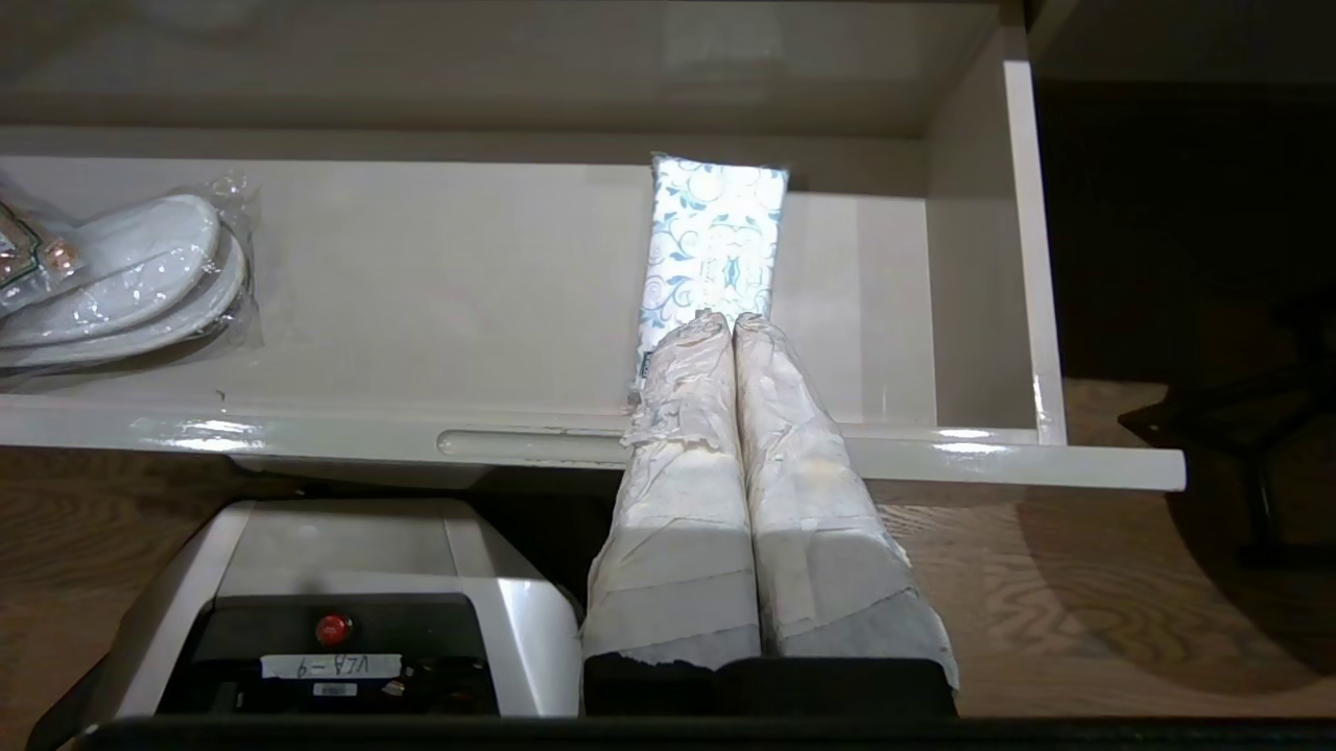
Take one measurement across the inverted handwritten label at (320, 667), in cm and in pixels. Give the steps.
Real size ~ 13.2 cm
Endpoints: (262, 667), (401, 667)
Apparent size = 401 - 262 = 139 px
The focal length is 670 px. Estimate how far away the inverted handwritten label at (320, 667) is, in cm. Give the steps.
Depth = focal length * real size / apparent size = 670 * 13.2 / 139 = 63.6 cm
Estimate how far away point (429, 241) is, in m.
0.562
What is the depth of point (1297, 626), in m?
0.873
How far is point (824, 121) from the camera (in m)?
0.546
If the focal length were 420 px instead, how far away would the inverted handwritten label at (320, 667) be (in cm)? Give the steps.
Depth = focal length * real size / apparent size = 420 * 13.2 / 139 = 39.9 cm
